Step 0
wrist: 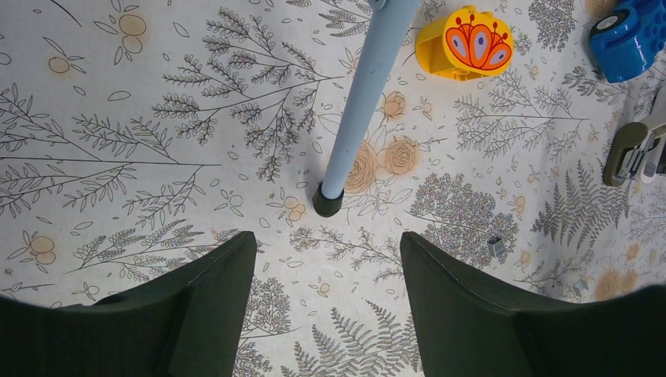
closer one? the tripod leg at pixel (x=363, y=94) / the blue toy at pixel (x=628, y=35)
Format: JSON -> {"estimate": "tripod leg"}
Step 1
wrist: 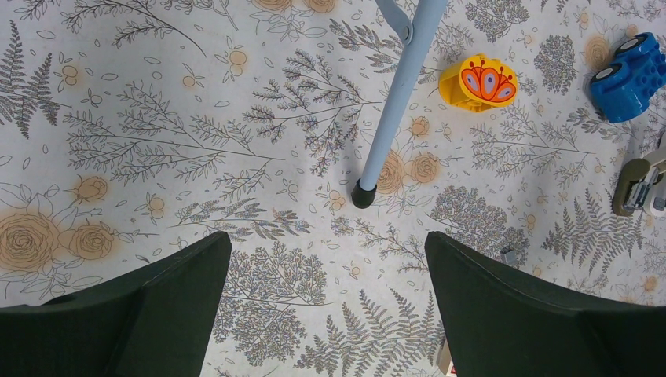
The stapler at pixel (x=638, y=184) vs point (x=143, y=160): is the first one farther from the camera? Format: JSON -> {"estimate": true}
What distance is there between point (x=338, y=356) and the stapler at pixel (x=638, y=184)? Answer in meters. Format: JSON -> {"estimate_m": 0.382}
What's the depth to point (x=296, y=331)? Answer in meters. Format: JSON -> {"estimate_m": 0.296}
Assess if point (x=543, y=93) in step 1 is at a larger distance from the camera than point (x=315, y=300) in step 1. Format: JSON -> {"estimate": true}
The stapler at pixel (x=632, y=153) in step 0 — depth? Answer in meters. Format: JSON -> {"estimate_m": 0.343}
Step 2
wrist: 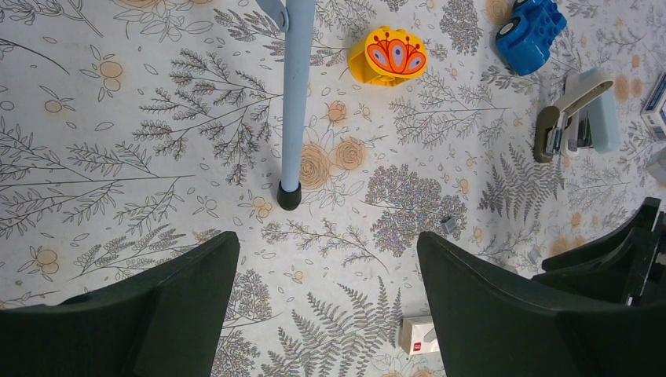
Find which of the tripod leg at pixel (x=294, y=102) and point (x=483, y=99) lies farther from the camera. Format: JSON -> {"estimate": "point (x=483, y=99)"}
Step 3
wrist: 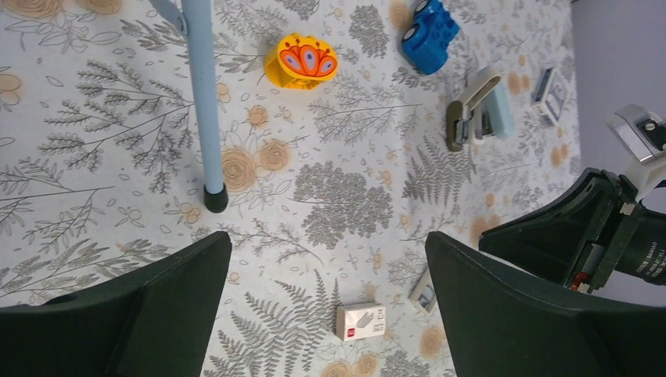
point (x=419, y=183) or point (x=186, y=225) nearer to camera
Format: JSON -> {"estimate": "point (x=186, y=225)"}
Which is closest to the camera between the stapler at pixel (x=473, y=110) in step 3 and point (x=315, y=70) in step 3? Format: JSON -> {"estimate": "point (x=315, y=70) in step 3"}
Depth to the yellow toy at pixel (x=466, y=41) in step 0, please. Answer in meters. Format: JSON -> {"estimate_m": 0.228}
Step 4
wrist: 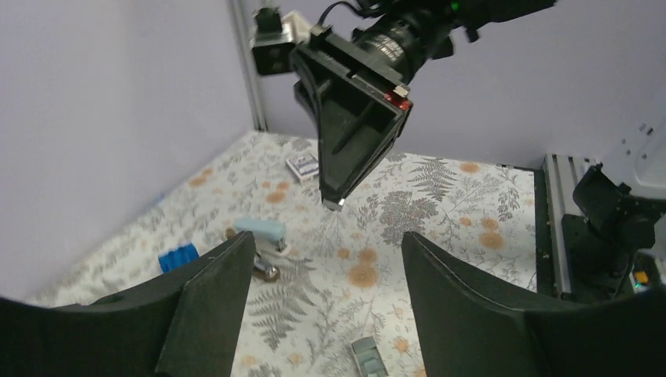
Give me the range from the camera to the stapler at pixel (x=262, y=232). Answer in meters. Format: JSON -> {"estimate_m": 0.533}
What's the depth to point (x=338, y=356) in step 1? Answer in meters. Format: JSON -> {"estimate_m": 0.308}
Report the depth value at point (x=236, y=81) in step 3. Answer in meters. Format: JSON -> {"estimate_m": 0.302}
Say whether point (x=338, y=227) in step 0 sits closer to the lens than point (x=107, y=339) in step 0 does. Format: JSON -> {"estimate": false}
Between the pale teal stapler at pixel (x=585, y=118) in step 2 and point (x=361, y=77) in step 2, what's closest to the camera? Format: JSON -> {"estimate": "point (x=361, y=77) in step 2"}
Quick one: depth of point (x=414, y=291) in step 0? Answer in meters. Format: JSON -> {"estimate_m": 0.126}
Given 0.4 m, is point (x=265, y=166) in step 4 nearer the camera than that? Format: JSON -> {"estimate": false}
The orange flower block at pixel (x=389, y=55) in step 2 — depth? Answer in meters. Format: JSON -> {"estimate_m": 0.284}
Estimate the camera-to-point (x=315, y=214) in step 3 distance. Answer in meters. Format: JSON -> {"estimate_m": 0.343}
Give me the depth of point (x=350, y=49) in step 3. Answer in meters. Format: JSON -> {"estimate_m": 0.375}
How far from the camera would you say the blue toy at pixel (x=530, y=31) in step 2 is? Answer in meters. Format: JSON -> {"estimate_m": 0.348}
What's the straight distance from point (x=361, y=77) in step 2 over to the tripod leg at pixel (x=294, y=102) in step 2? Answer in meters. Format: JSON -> {"estimate_m": 0.138}
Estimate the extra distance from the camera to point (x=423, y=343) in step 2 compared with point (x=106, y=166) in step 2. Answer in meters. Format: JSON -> {"estimate_m": 0.101}
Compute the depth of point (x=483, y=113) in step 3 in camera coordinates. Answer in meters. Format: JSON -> {"estimate_m": 0.468}
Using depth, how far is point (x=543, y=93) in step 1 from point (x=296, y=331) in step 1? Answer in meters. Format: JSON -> {"estimate_m": 0.347}
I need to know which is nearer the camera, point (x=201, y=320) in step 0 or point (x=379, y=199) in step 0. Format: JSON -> {"estimate": "point (x=201, y=320) in step 0"}
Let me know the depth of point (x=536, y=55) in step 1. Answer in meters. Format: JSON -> {"estimate_m": 0.350}
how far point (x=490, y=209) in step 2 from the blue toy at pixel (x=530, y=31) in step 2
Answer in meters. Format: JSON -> {"estimate_m": 0.192}
